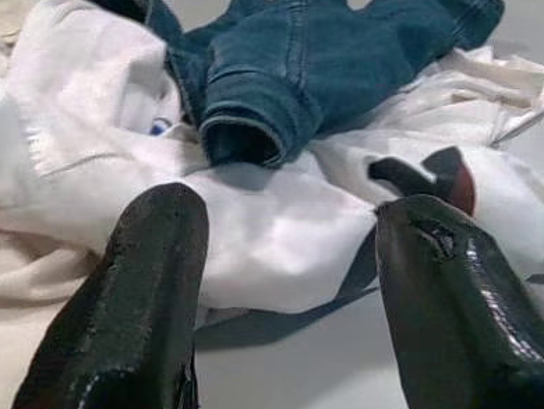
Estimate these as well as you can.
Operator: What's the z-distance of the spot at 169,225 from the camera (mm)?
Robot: Approximately 84 millimetres.
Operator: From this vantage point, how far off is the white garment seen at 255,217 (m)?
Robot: Approximately 0.232 metres.
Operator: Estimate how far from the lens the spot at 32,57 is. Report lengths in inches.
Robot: Approximately 11.5 inches.
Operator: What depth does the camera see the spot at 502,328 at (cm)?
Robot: Approximately 6.5 centimetres.
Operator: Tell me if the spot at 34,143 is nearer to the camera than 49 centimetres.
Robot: Yep.
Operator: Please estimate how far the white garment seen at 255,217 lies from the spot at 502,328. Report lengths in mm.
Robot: Approximately 170 millimetres.
